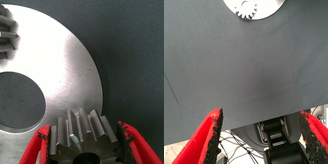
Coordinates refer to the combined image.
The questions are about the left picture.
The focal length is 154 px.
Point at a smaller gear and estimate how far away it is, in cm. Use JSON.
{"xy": [85, 154], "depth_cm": 9.0}
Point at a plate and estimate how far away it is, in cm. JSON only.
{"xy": [69, 66], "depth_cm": 11.0}
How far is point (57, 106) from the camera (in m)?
0.12
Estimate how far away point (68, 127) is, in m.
0.09
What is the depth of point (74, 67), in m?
0.11
